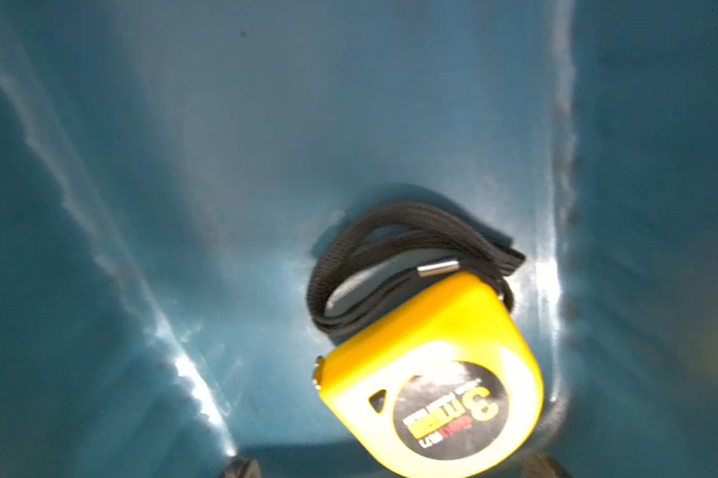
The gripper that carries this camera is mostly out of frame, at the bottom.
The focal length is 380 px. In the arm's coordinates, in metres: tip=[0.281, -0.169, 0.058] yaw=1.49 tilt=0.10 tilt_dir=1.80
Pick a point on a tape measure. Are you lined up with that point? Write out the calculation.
Tape measure: at (432, 380)
Where the gripper would land: (373, 427)
Offset right in the picture ~ 0.016 m
Offset up in the picture ~ 0.014 m
Picture right, in the arm's axes = (cos(yaw), sin(yaw)) = (cos(1.49), sin(1.49)) = (0.081, 0.997)
Picture up, in the arm's axes = (-sin(yaw), cos(yaw)) = (-0.997, 0.081)
Move = offset right * picture right + offset up * picture up = 0.016 * (0.081, 0.997) + 0.014 * (-0.997, 0.081) = (-0.013, 0.017) m
Goal = tip + move = (0.281, -0.169) + (-0.013, 0.017) = (0.268, -0.152) m
Length of the move = sqrt((-0.013)**2 + 0.017**2) = 0.021 m
Lined up (within 0.02 m)? 0.021 >= 0.02, so no
